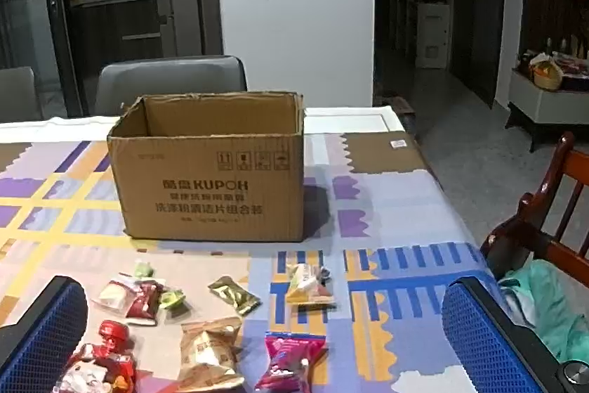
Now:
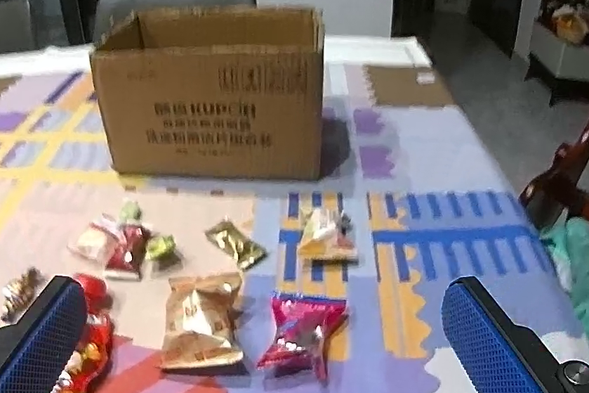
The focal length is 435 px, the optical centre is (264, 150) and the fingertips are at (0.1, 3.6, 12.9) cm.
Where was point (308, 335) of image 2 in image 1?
[296, 364]
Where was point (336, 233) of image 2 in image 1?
[317, 284]
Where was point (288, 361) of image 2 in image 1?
[280, 384]
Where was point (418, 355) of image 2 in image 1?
[386, 378]
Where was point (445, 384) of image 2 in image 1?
out of view
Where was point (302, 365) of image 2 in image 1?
[291, 387]
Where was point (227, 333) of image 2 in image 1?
[231, 364]
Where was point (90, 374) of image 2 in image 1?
out of view
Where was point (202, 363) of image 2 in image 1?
[211, 388]
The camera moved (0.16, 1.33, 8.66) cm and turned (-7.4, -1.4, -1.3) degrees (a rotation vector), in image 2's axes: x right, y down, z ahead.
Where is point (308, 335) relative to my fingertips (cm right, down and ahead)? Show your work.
Match in image 1: (296, 364)
Lens distortion: too large to triangulate
Depth ≈ 28.0 cm
Right of the camera ≈ 3.0 cm
Down from the camera ≈ 12.8 cm
Offset = (right, down, depth) − fingertips = (3.0, 12.8, 28.0) − (0.1, 3.6, 12.9) = (2.9, 9.2, 15.1) cm
Between the fingers? no
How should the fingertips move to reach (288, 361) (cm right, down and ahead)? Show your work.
Match in image 1: (280, 384)
Lens distortion: too large to triangulate
Depth ≈ 27.1 cm
Right of the camera ≈ 1.6 cm
Down from the camera ≈ 14.4 cm
Offset = (right, down, depth) − fingertips = (1.6, 14.4, 27.1) − (0.1, 3.6, 12.9) = (1.5, 10.8, 14.2) cm
Between the fingers? no
